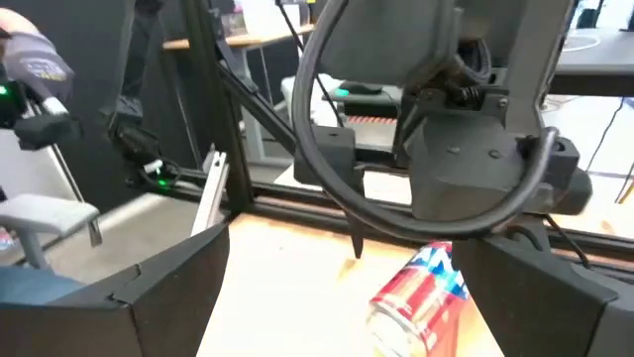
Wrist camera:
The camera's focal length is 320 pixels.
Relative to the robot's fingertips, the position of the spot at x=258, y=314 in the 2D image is lower.
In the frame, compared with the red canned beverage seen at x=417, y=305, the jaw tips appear higher.
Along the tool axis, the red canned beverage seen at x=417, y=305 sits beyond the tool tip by 119 millimetres.
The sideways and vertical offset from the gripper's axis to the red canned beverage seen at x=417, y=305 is 77 millimetres to the right and 137 millimetres down.
